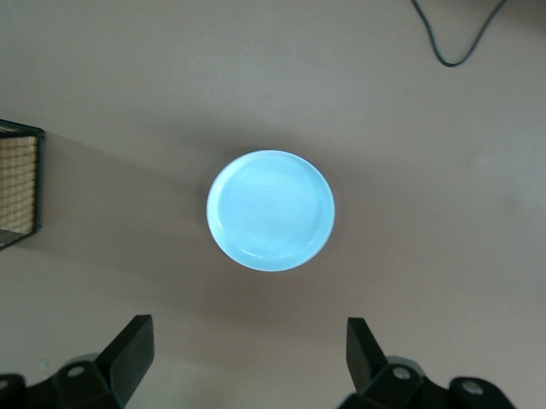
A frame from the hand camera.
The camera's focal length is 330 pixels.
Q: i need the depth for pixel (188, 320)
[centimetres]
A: 55.2 cm.
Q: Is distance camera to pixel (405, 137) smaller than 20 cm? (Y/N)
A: N.
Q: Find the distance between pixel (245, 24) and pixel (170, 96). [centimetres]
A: 13.9 cm.
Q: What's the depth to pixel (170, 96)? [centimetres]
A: 45.2 cm.
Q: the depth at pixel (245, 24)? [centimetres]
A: 42.7 cm.
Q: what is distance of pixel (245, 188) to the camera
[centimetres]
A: 48.6 cm.
